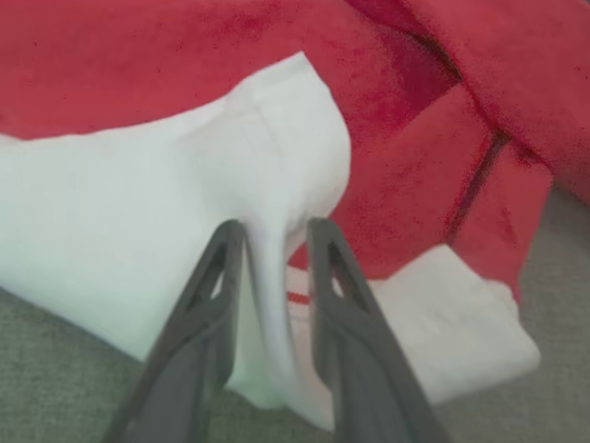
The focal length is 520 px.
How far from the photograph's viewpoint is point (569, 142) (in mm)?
168

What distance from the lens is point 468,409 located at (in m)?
0.142

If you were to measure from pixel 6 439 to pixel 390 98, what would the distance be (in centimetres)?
14.1

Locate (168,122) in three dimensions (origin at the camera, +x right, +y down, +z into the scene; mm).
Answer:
(-33, -26, 132)

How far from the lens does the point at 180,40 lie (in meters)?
0.144

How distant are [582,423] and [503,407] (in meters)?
0.028

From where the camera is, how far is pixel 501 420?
0.471 feet

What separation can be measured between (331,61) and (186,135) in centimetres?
5.8

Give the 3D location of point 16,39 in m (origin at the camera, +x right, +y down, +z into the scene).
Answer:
(-0.075, -0.050, 0.132)

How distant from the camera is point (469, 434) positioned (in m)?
0.138

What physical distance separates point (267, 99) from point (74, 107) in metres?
0.052

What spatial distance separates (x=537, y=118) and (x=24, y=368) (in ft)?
0.538

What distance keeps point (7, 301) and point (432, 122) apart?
5.06 inches

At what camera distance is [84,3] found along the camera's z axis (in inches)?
5.48

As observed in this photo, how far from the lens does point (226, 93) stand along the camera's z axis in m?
0.142

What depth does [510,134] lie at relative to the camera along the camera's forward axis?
170 mm

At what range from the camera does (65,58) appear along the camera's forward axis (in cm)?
13.4

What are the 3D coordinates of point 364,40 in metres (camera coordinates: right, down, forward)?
(0.023, -0.059, 0.166)
